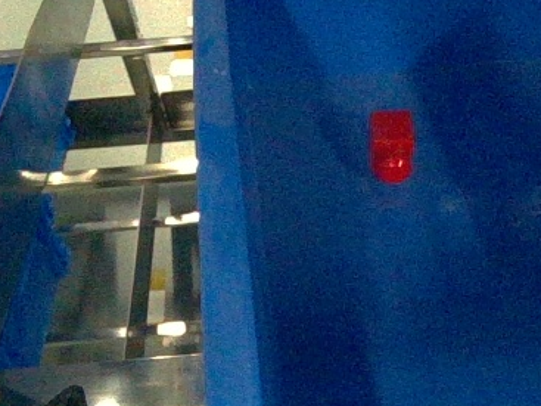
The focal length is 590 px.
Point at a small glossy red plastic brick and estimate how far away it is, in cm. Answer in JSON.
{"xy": [391, 126], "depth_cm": 46.0}
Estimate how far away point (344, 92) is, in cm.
53.3
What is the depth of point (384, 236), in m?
0.436
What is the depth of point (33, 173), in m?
0.536
